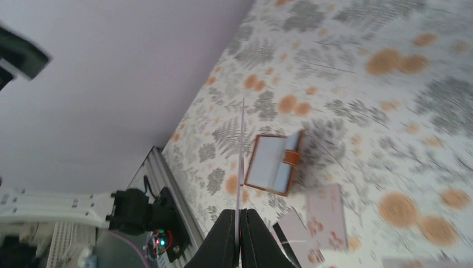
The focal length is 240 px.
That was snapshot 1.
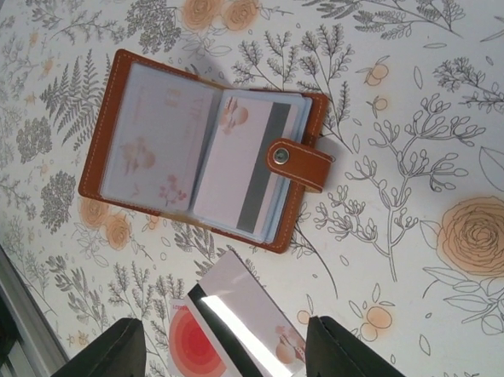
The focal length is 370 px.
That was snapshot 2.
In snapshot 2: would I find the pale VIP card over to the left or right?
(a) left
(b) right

(a) left

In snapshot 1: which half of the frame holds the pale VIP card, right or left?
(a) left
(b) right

(b) right

